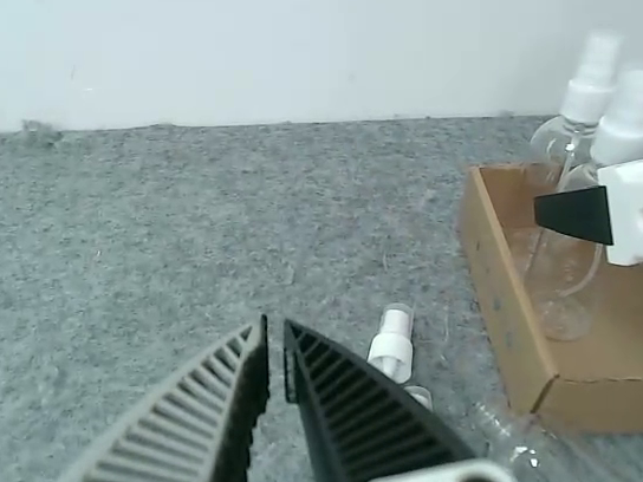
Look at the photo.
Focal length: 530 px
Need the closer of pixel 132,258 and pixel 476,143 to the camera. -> pixel 132,258
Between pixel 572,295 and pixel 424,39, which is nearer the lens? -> pixel 572,295
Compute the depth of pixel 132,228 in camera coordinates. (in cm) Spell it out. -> thirty-three centimetres
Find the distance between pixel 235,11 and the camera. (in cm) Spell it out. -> thirty-nine centimetres
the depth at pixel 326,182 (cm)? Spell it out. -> thirty-six centimetres
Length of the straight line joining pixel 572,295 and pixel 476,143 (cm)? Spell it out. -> fifteen centimetres
